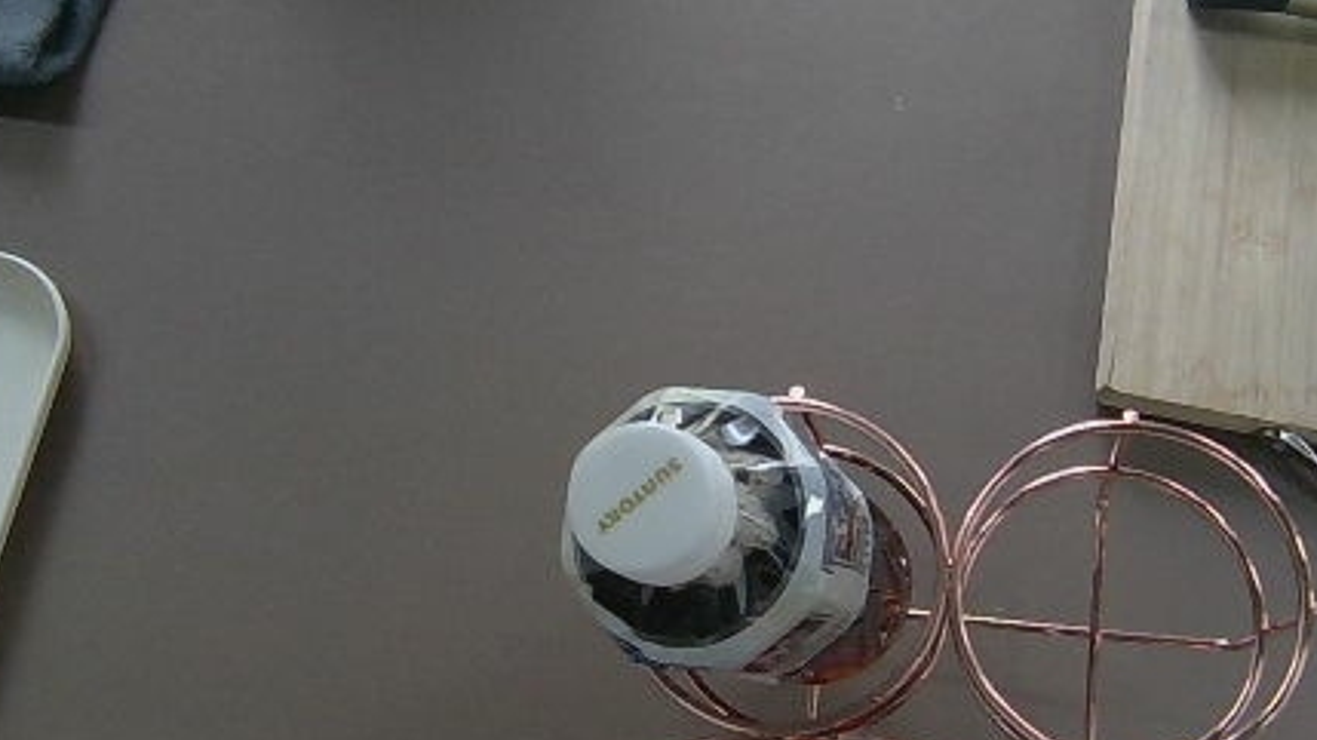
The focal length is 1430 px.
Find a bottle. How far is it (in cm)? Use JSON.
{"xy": [722, 545], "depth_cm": 31.0}
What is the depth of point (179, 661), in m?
0.479
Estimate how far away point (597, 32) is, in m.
0.569
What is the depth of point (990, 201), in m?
0.554
